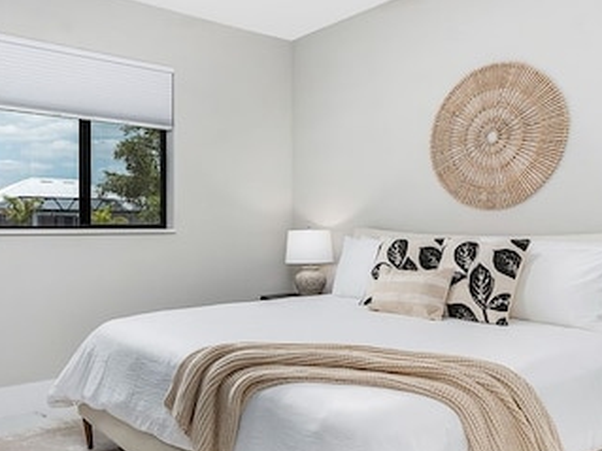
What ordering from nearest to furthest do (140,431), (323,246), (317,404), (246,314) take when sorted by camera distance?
1. (317,404)
2. (140,431)
3. (246,314)
4. (323,246)

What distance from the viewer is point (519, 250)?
9.47 ft

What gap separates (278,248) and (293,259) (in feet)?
1.69

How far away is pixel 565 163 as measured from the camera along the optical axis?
3196mm

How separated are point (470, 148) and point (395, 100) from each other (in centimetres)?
70

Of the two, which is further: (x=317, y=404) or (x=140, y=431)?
(x=140, y=431)

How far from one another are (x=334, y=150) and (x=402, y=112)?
0.67 m

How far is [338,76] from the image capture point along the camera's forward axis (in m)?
4.43

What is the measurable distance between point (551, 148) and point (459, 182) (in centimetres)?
56

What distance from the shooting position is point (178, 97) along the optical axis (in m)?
4.12

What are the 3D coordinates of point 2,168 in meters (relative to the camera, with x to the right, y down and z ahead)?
(-1.81, -0.34, 3.50)

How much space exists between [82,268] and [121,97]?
3.78ft

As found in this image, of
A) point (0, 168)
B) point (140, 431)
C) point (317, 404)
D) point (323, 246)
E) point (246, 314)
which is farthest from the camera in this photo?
point (323, 246)

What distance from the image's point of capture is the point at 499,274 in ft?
9.26

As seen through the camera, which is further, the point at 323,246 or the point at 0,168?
the point at 323,246

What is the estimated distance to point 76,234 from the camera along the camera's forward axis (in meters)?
3.64

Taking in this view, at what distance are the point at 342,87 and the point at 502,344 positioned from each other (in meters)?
2.64

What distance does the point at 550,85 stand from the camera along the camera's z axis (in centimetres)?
323

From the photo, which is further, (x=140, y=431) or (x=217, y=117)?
(x=217, y=117)

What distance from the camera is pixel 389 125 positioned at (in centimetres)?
405

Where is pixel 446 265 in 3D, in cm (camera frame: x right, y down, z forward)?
(72, 20, 300)

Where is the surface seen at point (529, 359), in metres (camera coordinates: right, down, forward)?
(0.75, 0.45, 2.02)

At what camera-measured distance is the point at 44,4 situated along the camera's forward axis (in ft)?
11.5
